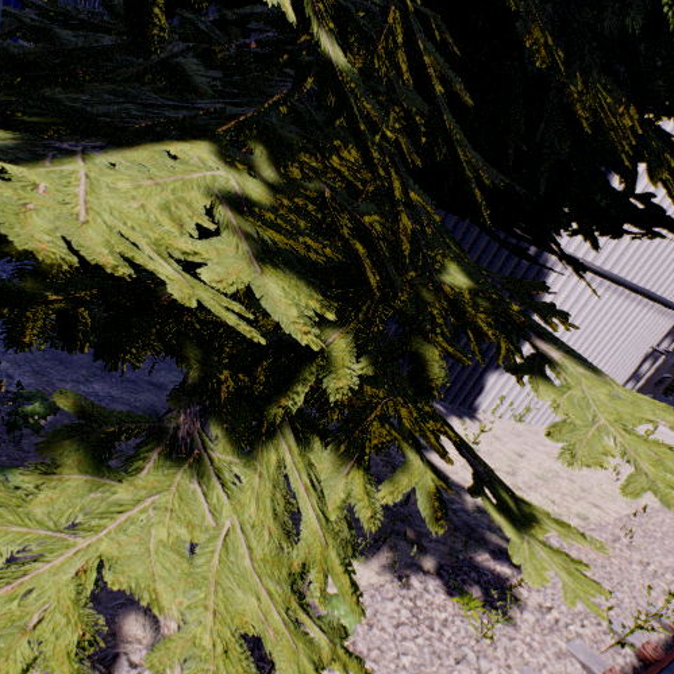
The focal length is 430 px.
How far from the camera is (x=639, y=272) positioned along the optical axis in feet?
22.7

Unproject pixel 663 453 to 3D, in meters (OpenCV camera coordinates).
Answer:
(1.51, 0.54, 2.13)

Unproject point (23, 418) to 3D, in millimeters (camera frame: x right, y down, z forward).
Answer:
(-2288, 586, 2992)

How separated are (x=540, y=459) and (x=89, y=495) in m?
6.87

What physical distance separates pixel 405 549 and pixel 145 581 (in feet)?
9.92

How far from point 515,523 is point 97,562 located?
10.2ft

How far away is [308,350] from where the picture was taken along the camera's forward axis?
2.20 meters

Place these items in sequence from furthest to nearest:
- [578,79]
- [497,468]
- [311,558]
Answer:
1. [497,468]
2. [578,79]
3. [311,558]

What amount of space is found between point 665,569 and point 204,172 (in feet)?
22.1

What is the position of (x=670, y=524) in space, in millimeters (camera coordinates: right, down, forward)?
(4906, 2771, 6829)

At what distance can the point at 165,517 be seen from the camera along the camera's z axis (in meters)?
1.69

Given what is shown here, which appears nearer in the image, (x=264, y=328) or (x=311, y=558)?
(x=311, y=558)

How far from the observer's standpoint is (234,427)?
2145 millimetres

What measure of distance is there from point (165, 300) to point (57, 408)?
1819 mm

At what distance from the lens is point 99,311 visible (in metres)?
3.34

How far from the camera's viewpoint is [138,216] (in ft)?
4.15

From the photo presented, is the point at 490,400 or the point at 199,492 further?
the point at 490,400

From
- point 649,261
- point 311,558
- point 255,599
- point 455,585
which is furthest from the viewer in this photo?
point 649,261

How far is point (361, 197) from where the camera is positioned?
307 cm

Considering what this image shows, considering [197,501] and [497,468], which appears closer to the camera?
[197,501]

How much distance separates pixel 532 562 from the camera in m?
3.18

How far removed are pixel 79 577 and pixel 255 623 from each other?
0.64m

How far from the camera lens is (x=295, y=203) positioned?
226cm
